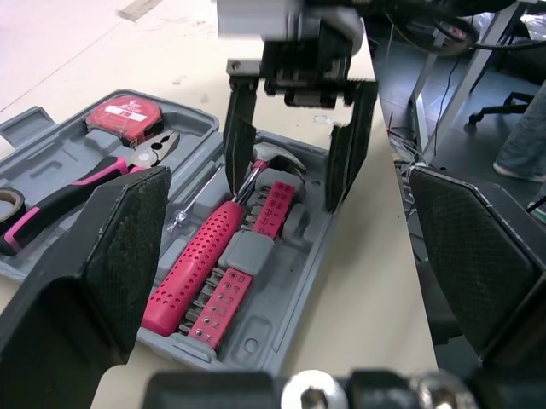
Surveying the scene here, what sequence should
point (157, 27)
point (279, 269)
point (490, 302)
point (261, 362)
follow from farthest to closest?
point (157, 27), point (279, 269), point (261, 362), point (490, 302)

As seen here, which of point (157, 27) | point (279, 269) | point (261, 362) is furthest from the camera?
point (157, 27)

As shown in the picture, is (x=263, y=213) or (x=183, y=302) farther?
(x=263, y=213)

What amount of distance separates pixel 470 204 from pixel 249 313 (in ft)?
0.501

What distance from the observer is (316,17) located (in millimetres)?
163

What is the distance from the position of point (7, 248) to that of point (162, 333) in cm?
11.6

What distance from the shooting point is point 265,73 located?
20.4cm

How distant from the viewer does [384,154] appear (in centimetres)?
33.4

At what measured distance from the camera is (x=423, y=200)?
3.62 inches

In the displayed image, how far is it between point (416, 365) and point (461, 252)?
0.146 meters

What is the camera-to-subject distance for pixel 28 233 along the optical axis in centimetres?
20.8

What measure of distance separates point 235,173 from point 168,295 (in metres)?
0.097

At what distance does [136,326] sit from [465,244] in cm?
7.5

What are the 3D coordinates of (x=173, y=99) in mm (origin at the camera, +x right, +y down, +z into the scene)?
(-114, -119, 377)

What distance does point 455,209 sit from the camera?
0.076 meters

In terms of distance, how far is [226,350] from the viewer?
0.590ft

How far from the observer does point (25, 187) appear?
0.248m

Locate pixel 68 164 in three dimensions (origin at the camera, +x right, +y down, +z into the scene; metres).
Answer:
(-0.167, -0.033, 0.268)

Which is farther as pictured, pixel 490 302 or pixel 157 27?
pixel 157 27

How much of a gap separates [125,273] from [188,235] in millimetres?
164

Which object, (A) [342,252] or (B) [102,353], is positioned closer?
(B) [102,353]

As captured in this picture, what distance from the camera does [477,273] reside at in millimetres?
68

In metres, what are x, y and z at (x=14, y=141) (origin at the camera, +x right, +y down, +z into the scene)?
(-0.205, -0.050, 0.258)
